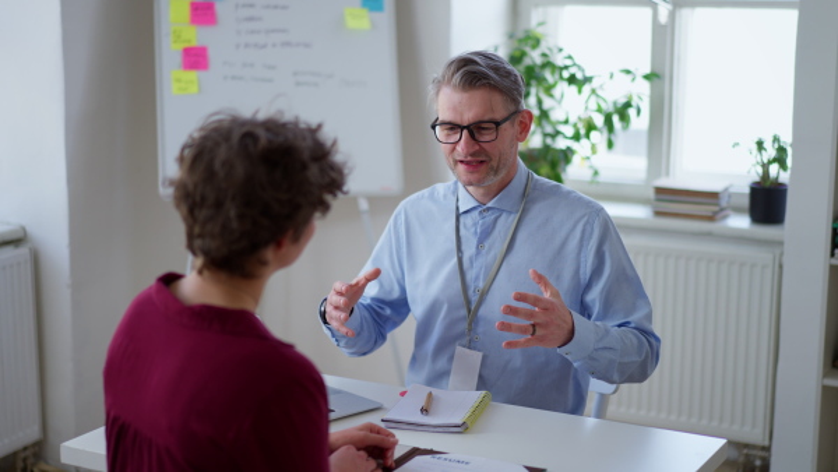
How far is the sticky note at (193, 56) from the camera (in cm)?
327.9
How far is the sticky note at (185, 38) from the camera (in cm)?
326.5
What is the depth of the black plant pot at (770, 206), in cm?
345.9
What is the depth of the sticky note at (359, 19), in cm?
339.6
